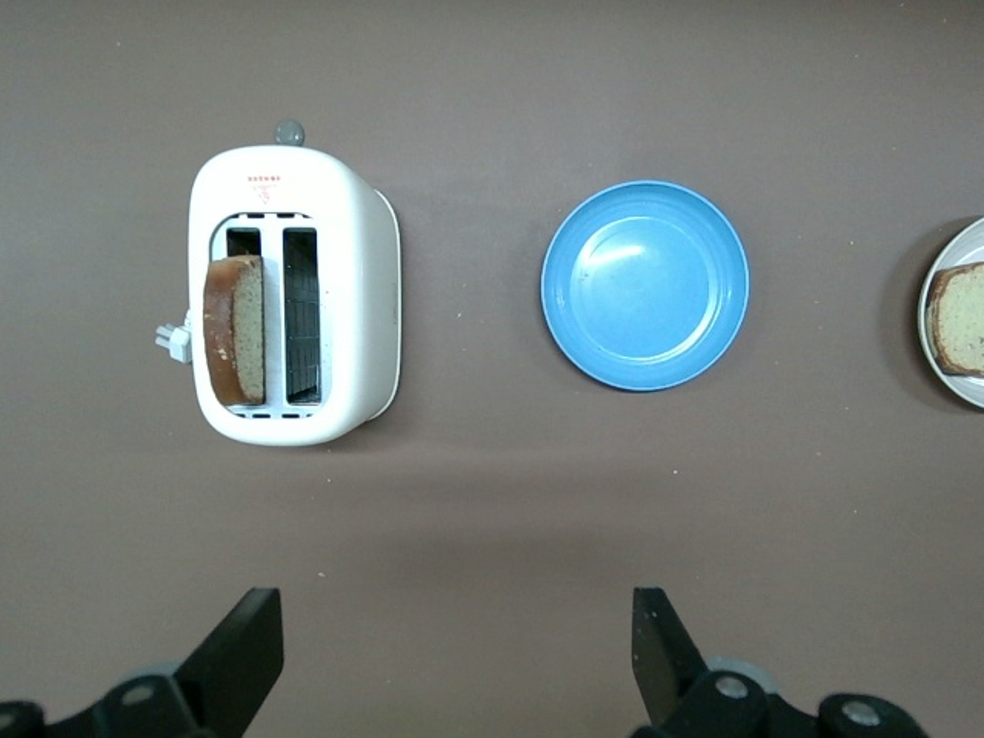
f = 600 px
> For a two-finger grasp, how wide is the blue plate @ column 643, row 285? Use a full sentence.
Edge to edge, the blue plate @ column 643, row 285 spans 197 millimeters.
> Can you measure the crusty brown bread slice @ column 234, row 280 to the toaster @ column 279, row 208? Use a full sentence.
Measured point to point, the crusty brown bread slice @ column 234, row 280 and the toaster @ column 279, row 208 are 70 millimeters apart.
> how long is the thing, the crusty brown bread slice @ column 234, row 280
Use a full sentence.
The real-world length of the crusty brown bread slice @ column 234, row 280 comes to approximately 98 millimeters.
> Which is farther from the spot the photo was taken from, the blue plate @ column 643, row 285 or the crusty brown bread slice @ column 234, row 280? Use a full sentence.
Of the pair the blue plate @ column 643, row 285 and the crusty brown bread slice @ column 234, row 280, the one farther out is the blue plate.
